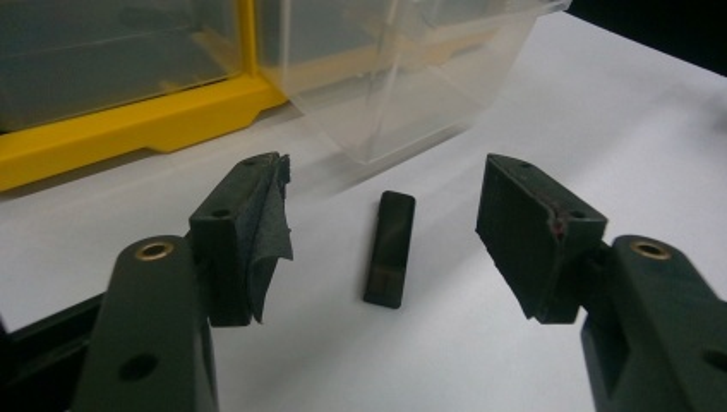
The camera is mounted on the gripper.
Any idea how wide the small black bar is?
About 0.017 metres
